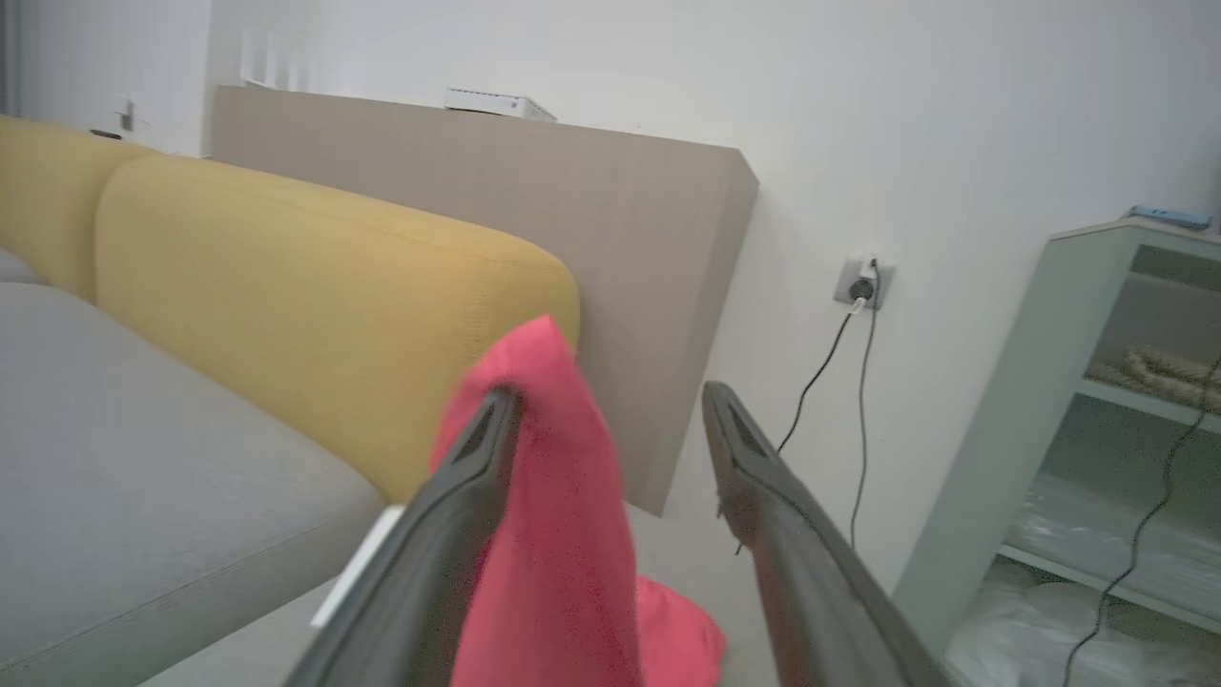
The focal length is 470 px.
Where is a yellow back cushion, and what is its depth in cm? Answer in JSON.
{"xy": [332, 297], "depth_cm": 61.9}
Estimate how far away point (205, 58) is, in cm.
122.9
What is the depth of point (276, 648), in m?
0.33
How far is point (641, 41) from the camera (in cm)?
100.5
